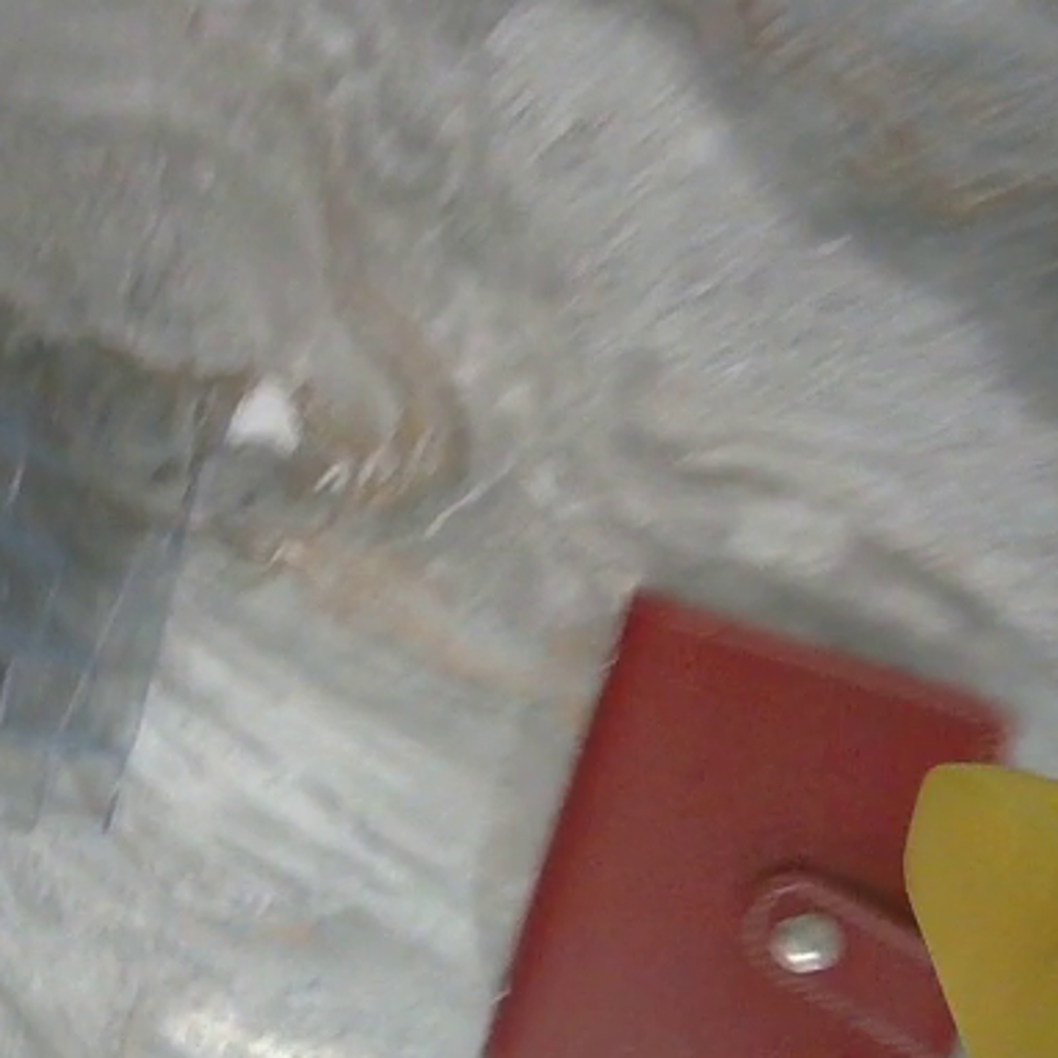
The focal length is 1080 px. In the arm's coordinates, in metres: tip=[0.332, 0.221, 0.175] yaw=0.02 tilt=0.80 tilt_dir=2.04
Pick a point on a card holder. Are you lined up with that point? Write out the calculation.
Card holder: at (744, 832)
Where the gripper would land, going straight down: (680, 754)
Gap right in the picture ≈ 0.011 m
Gap up in the picture ≈ -0.015 m
Picture right, in the arm's axes = (cos(yaw), sin(yaw)) = (cos(0.02), sin(0.02)) = (1.000, 0.020)
Picture up, in the arm's axes = (-sin(yaw), cos(yaw)) = (-0.020, 1.000)
Move = gap right · picture right + gap up · picture up = 0.011 · (1.000, 0.020) + (-0.015) · (-0.020, 1.000) = (0.011, -0.015) m
Goal = tip + move = (0.332, 0.221) + (0.011, -0.015) = (0.343, 0.206) m
Length of the move = √(0.011² + (-0.015)²) = 0.019 m
Lined up (within 0.02 m)? 0.019 < 0.02, so yes
